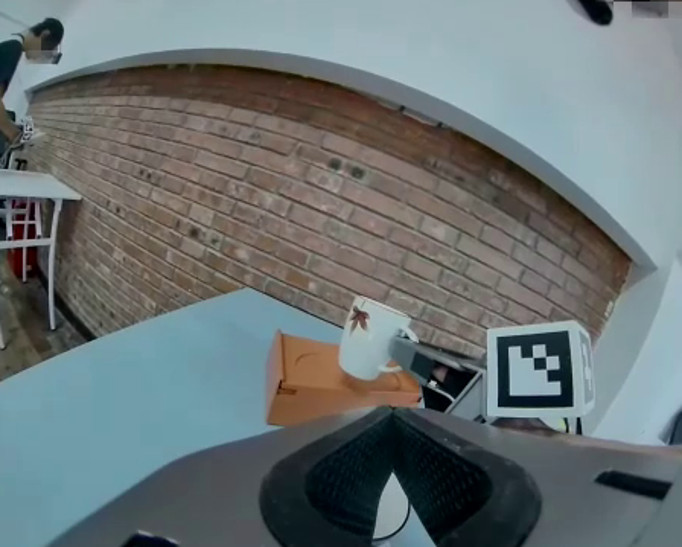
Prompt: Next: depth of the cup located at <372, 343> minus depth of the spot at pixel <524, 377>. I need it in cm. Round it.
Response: 14

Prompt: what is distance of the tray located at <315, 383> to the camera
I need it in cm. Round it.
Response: 27

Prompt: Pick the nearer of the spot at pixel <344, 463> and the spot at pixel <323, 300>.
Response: spot at pixel <344, 463>

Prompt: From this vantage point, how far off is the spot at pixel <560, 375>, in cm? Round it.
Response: 9

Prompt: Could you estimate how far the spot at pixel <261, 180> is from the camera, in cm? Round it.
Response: 69

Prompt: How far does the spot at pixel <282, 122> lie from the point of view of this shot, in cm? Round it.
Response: 66

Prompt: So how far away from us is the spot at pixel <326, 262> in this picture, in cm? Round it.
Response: 67

